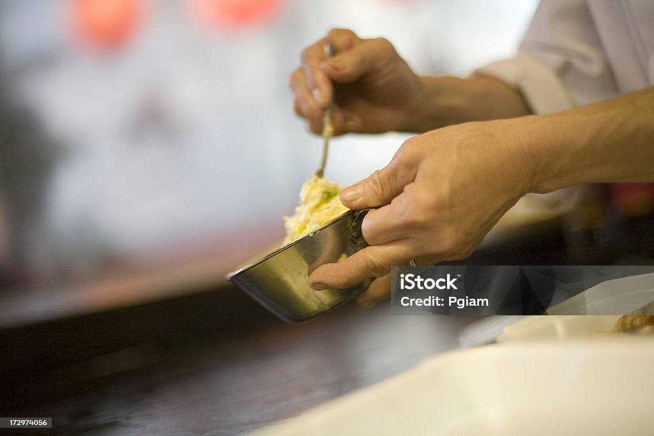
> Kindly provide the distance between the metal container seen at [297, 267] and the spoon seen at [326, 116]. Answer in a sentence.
A straight line from the metal container seen at [297, 267] to the spoon seen at [326, 116] would be 17.0cm long.
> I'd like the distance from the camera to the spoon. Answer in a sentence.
The spoon is at a depth of 64.2cm.
